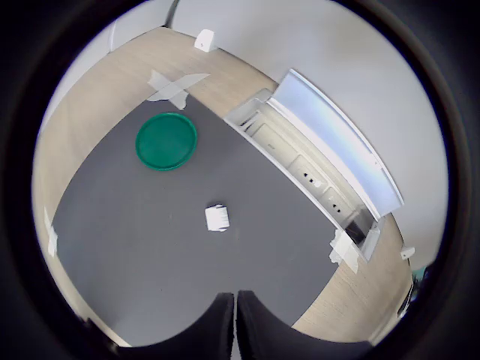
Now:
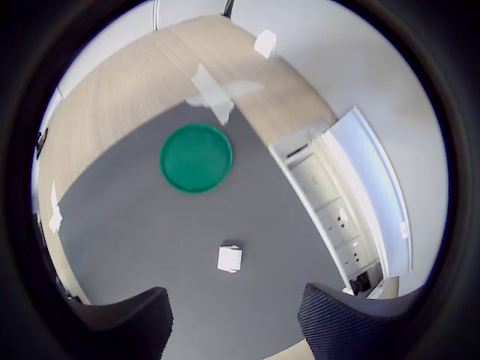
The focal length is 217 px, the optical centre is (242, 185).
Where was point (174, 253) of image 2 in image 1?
[165, 229]
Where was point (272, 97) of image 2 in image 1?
[218, 81]
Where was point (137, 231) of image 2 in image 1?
[126, 219]
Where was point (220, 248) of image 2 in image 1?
[206, 210]
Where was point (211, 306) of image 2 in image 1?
[215, 275]
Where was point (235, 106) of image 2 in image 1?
[189, 94]
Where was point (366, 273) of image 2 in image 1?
[353, 223]
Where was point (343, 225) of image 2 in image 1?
[311, 180]
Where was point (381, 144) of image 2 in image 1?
[324, 93]
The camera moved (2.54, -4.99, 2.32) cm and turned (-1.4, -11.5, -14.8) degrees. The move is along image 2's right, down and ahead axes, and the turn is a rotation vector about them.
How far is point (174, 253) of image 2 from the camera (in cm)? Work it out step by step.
Match in image 1: (165, 229)
Lens distortion: too large to triangulate
Depth ≈ 21.8 cm
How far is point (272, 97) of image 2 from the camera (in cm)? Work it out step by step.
Match in image 1: (218, 81)
Lens distortion: too large to triangulate
Depth ≈ 28.2 cm
